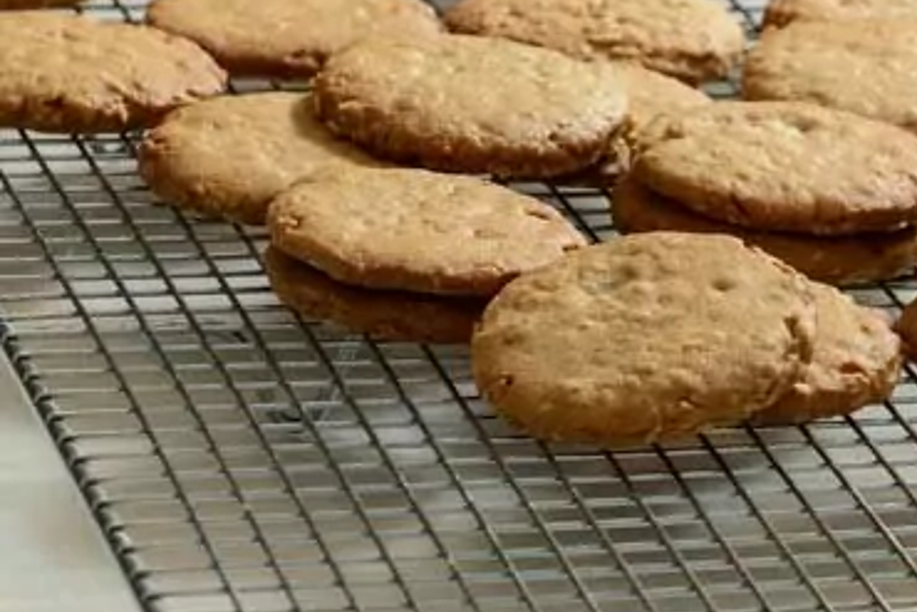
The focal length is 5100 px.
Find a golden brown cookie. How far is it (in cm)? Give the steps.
Pixel: (645, 340)
Endpoints: (474, 367), (814, 313)
Size in the image = √((814 − 474)² + (367 − 313)²) = 344 px
Real size ≈ 6.9 cm
Depth = focal length × real size ÷ size in the image = 5100 × 6.9 ÷ 344 = 102.3 cm
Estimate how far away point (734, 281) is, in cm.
104.3
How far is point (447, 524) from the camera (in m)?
0.99
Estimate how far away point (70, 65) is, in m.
1.15
